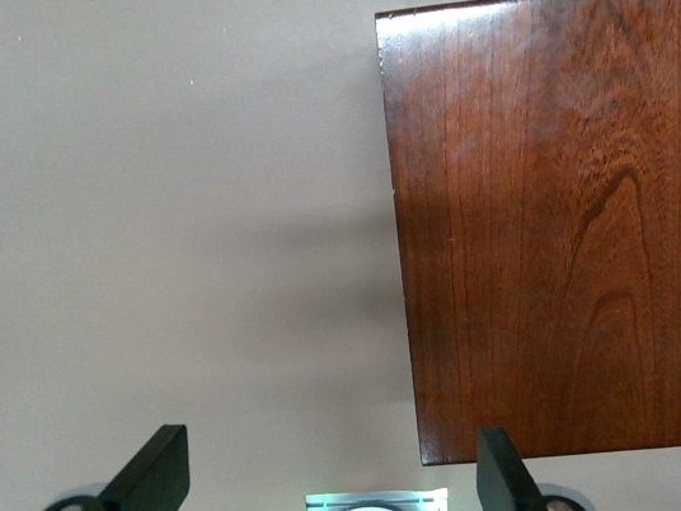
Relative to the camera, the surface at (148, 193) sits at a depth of 0.568 m.
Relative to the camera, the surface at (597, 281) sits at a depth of 0.342 m.
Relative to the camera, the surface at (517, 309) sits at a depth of 0.353 m.
